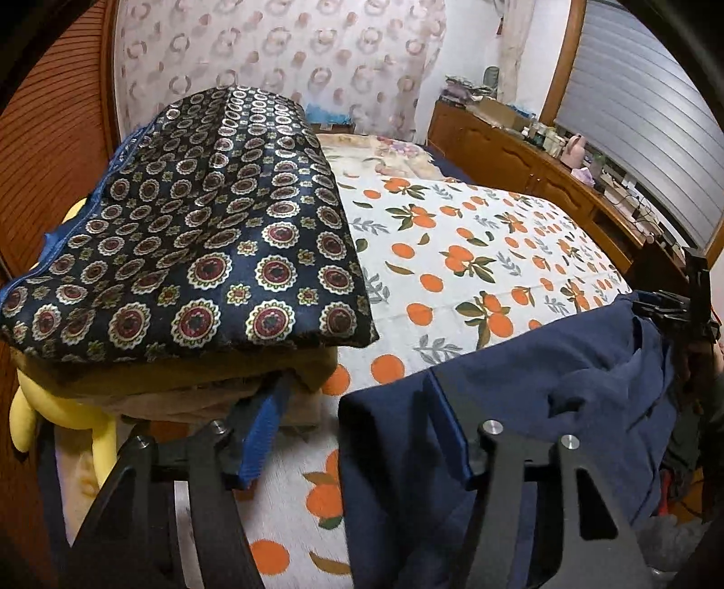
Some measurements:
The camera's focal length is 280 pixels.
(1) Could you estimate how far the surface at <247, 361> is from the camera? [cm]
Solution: Approx. 9.6 cm
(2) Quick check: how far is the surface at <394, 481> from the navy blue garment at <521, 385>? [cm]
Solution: Approx. 10.5 cm
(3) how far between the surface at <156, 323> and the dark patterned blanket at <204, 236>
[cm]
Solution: Approx. 5.0 cm
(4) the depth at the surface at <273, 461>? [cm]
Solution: Approx. 12.0 cm
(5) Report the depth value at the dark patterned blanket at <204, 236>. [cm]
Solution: Approx. 10.5 cm
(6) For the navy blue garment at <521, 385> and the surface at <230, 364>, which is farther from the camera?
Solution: The navy blue garment at <521, 385>
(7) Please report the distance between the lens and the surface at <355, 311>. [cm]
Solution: Approx. 9.3 cm
